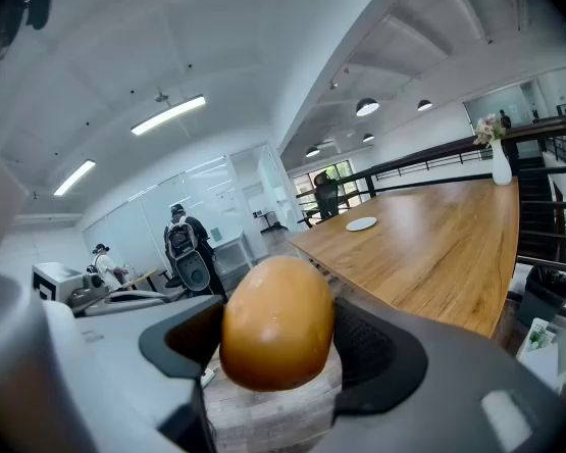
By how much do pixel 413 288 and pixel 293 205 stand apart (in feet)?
10.65

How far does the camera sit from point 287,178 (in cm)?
338.0

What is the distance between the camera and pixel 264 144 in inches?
127.13

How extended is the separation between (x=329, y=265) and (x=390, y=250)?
20.3cm

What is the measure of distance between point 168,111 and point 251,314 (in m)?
2.78

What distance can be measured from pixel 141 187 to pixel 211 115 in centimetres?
222.1

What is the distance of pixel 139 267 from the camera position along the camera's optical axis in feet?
8.58

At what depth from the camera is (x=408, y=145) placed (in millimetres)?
4531

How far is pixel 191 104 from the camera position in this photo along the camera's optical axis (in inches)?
65.62

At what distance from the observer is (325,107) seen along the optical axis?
167.96 inches

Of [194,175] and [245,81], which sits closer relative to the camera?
[245,81]

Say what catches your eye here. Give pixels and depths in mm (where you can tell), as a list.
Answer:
- food [276,320]
- plate [363,223]: 717 mm

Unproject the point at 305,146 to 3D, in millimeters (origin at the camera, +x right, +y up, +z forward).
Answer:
(926, 3253, 5790)

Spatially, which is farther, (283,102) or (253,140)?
(253,140)

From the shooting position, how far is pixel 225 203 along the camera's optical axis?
10.201ft

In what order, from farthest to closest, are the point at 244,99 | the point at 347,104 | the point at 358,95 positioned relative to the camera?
1. the point at 347,104
2. the point at 358,95
3. the point at 244,99

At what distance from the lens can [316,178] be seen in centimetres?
204.2

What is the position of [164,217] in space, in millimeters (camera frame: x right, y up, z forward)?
(-2507, 174, 2768)
